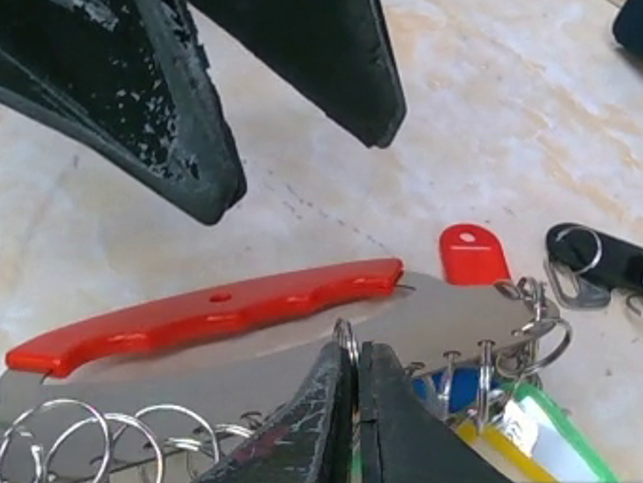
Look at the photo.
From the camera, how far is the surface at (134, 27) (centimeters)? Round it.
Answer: Depth: 12cm.
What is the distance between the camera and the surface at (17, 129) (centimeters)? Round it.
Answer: 28cm or so.
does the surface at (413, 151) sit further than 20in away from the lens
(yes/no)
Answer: no
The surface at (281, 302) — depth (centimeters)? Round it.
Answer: Roughly 22cm from the viewpoint.
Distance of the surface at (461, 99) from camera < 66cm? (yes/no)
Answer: yes
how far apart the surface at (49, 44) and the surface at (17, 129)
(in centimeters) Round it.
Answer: Looks like 16cm.
